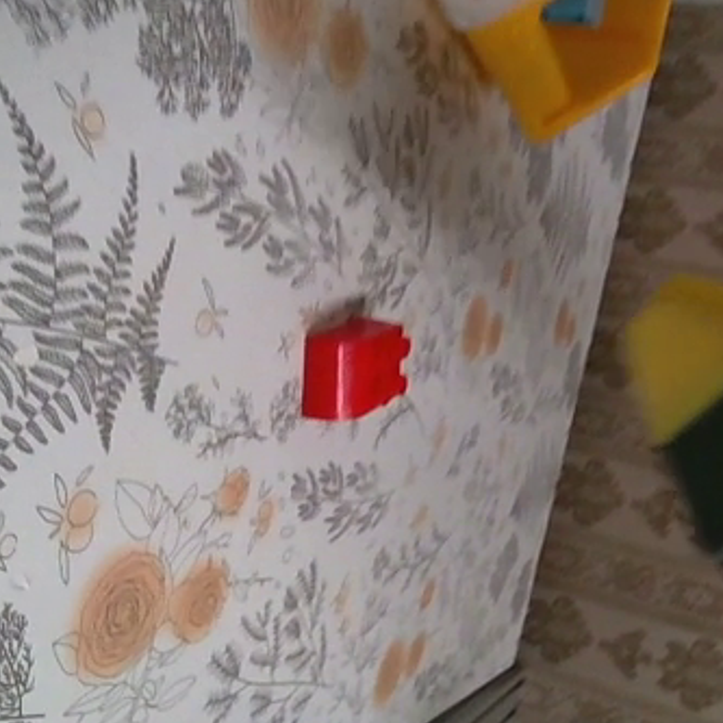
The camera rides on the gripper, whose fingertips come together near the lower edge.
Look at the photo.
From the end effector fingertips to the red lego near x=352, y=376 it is 229 mm.
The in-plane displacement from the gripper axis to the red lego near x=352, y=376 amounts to 10 mm to the left and 64 mm down.
